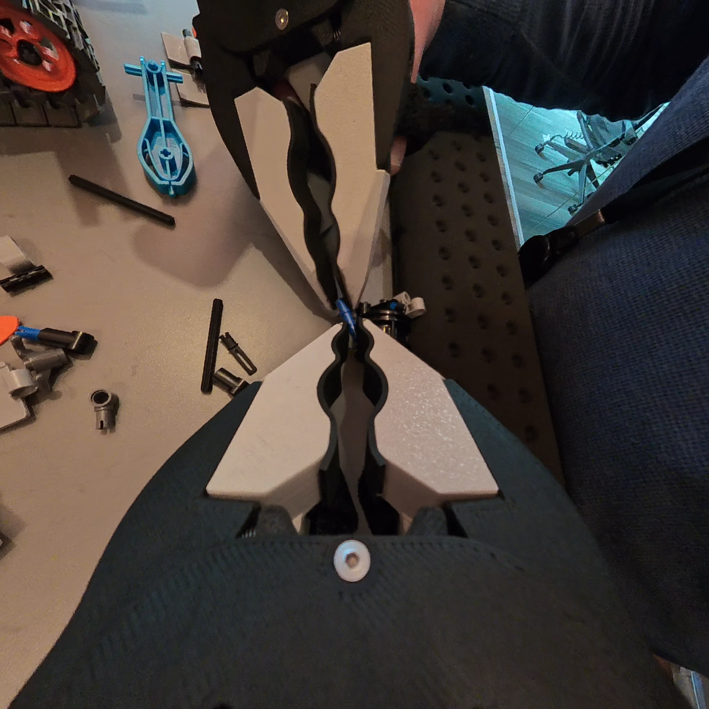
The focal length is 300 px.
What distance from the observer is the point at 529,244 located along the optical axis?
21.8 cm

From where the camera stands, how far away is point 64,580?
4.10 inches

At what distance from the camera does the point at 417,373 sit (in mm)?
98

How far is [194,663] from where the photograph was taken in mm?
39

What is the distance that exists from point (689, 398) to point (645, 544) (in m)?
0.07

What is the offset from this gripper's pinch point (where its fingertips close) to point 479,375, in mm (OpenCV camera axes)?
(70, 27, 16)

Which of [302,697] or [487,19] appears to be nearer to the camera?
[302,697]

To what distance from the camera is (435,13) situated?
0.16 m

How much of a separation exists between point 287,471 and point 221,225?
152 millimetres

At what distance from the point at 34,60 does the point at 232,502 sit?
8.46 inches

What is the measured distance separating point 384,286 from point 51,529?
0.19m

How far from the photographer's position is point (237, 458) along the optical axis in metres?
0.07

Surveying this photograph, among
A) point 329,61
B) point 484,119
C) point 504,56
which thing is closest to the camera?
point 329,61

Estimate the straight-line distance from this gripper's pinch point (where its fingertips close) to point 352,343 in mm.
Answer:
16

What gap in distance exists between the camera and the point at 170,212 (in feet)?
0.52

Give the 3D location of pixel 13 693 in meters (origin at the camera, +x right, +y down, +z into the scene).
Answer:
(-0.107, 0.106, 0.093)

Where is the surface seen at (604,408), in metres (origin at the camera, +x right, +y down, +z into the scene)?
(0.128, 0.028, 0.152)

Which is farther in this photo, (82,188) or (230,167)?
(230,167)

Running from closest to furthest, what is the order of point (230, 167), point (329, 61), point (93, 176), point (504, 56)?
point (329, 61) < point (93, 176) < point (230, 167) < point (504, 56)

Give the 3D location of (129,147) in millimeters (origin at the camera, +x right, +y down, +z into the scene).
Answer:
(-123, -113, 163)

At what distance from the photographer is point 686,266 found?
0.439 ft

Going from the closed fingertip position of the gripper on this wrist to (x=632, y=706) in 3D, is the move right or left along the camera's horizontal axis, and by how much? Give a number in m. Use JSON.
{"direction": "right", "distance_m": 0.034}

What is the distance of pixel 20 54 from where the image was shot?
0.13m

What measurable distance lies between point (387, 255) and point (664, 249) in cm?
14.0

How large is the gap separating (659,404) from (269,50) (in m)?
0.22

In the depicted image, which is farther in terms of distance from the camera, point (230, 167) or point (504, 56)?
point (504, 56)

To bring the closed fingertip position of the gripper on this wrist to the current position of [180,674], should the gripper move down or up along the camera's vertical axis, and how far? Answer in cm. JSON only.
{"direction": "down", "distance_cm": 5.7}
